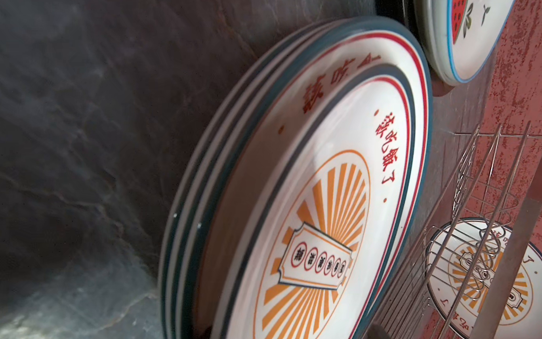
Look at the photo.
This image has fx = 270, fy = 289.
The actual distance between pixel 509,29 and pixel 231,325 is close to 586 millimeters.
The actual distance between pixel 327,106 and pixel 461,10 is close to 176 millimeters.
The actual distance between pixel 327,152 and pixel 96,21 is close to 86 millimeters.
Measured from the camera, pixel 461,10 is 186 millimeters away.
